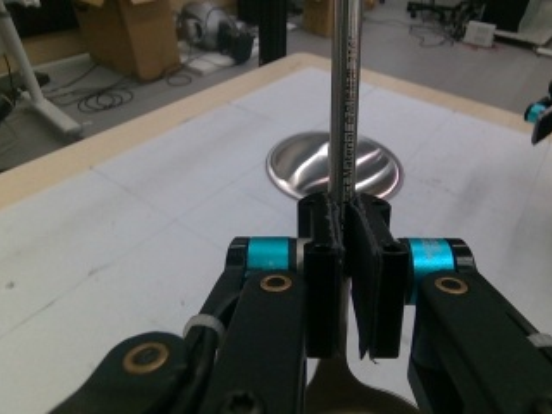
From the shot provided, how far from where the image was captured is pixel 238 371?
0.05 meters

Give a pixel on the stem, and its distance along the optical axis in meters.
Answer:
(344, 104), 0.096 meters

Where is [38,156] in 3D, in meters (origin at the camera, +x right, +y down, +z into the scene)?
(-0.952, -0.205, 1.577)

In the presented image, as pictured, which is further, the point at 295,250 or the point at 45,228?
the point at 45,228

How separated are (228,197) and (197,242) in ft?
0.21

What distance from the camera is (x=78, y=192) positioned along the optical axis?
0.37m

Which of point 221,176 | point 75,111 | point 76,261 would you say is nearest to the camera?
point 76,261

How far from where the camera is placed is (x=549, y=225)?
339mm

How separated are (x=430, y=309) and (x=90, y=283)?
278 mm

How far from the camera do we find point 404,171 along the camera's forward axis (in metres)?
0.40

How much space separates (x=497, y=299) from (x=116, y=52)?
245.1 cm

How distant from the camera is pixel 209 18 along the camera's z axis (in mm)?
2374

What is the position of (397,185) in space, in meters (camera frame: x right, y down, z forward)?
(0.126, -0.022, 0.380)

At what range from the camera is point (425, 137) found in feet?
1.52

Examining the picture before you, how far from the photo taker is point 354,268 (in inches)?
3.67

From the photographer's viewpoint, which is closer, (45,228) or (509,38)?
(45,228)

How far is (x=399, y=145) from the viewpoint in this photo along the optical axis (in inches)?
17.51

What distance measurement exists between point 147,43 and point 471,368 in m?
2.33
